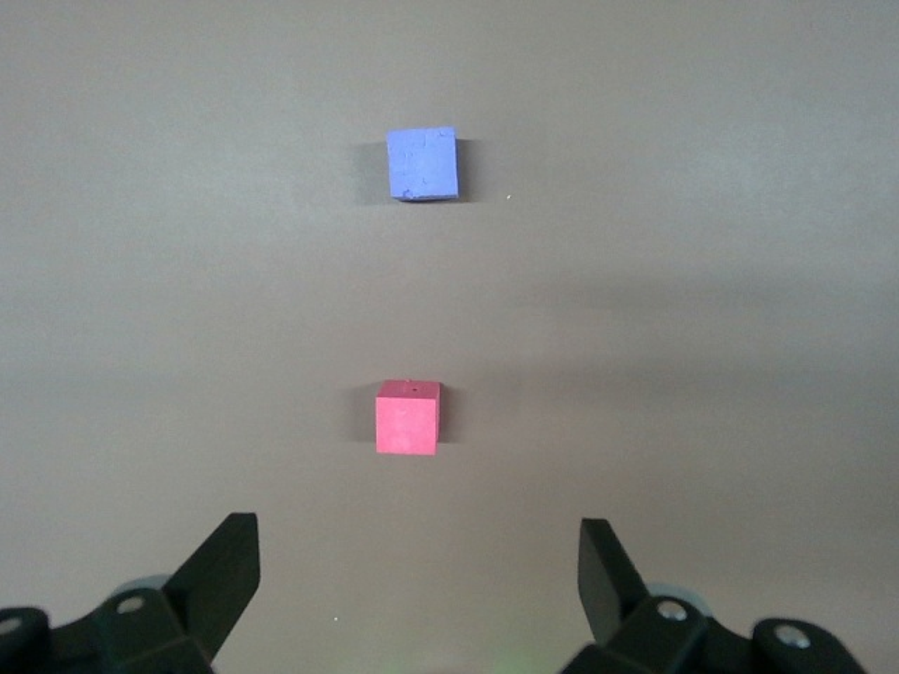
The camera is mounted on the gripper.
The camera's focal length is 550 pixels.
**Verify: width of the pinkish-red cube at (408,417) > 110 millimetres?**
No.

